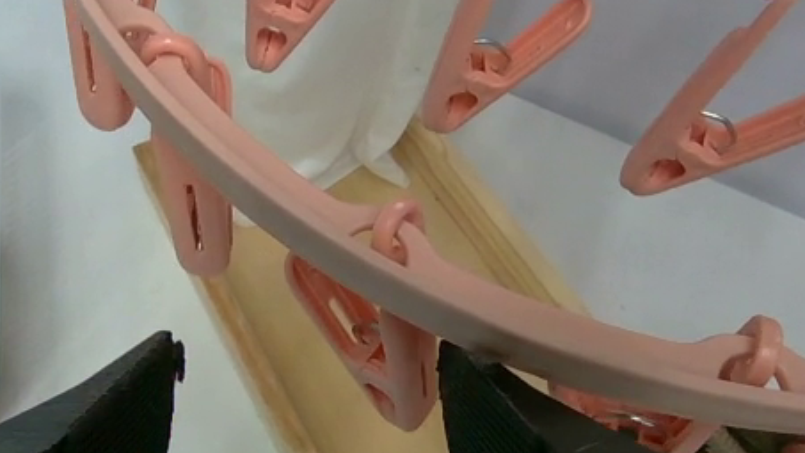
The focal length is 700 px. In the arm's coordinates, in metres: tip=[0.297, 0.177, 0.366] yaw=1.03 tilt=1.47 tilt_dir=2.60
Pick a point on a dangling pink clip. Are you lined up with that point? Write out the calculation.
Dangling pink clip: at (478, 71)
Going straight down, the gripper lands at: (309, 342)
Error right in the image ≈ 0.050 m
Error up in the image ≈ 0.093 m
Image right, in the arm's axes = (cos(yaw), sin(yaw)) = (cos(1.03), sin(1.03)) = (0.515, 0.857)
Image up, in the arm's axes = (-sin(yaw), cos(yaw)) = (-0.857, 0.515)
Move = error right × image right + error up × image up = 0.050 × (0.515, 0.857) + 0.093 × (-0.857, 0.515) = (-0.054, 0.091) m
Goal = tip + move = (0.297, 0.177) + (-0.054, 0.091) = (0.243, 0.268) m
Distance to move = √((-0.054)² + 0.091²) = 0.106 m
Lined up (within 0.02 m)? 0.106 ≥ 0.02, so no
